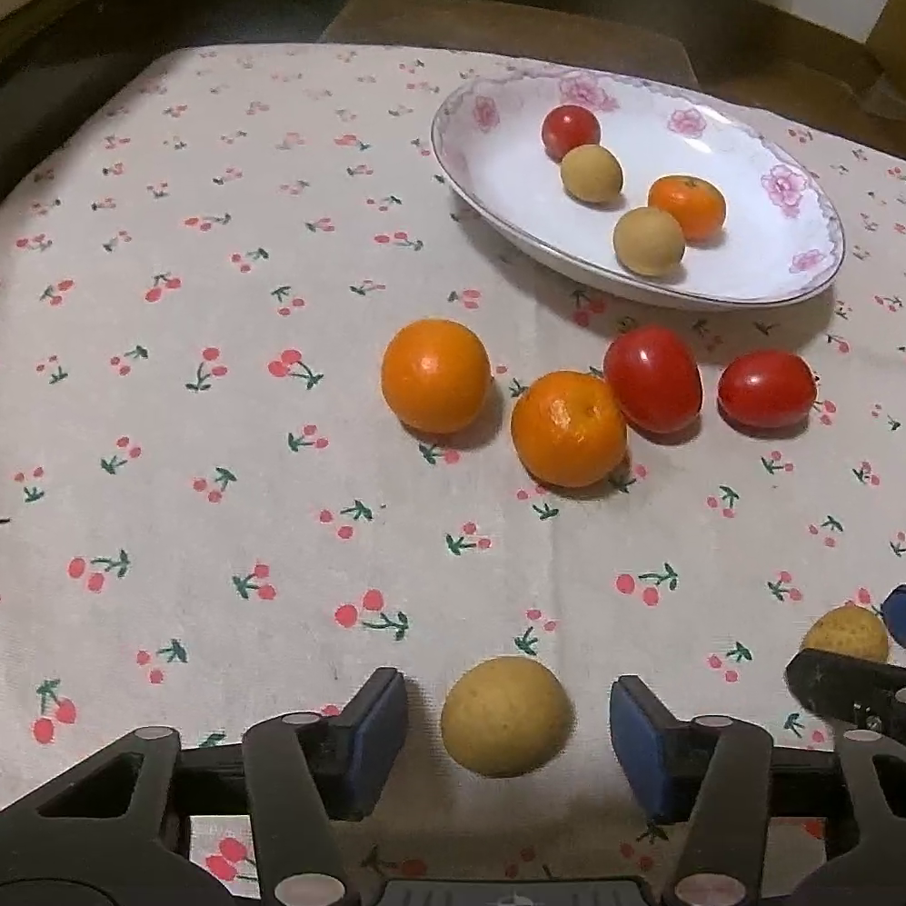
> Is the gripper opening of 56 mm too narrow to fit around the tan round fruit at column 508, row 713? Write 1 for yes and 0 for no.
0
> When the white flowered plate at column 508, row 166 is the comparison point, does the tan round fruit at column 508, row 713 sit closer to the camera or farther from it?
closer
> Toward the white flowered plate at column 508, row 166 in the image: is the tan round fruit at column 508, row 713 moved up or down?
up
